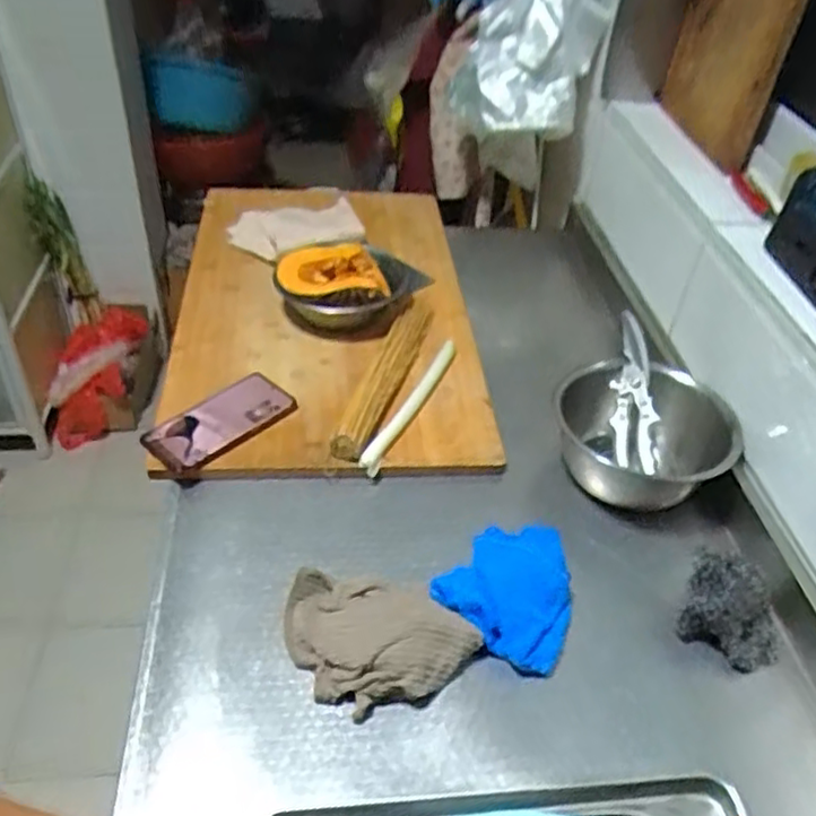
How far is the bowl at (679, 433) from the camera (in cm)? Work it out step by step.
Edge pixels: (559, 433), (742, 433)
True size ~ 20.5 cm
Size in pixels = 742 - 559 = 183 px
Focal length ~ 750 px
Distance = focal length * true size / size in pixels = 750 * 20.5 / 183 = 84.0 cm
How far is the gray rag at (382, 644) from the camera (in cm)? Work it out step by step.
Edge pixels: (284, 642), (483, 642)
True size ~ 17.2 cm
Size in pixels = 483 - 284 = 199 px
Distance = focal length * true size / size in pixels = 750 * 17.2 / 199 = 64.8 cm
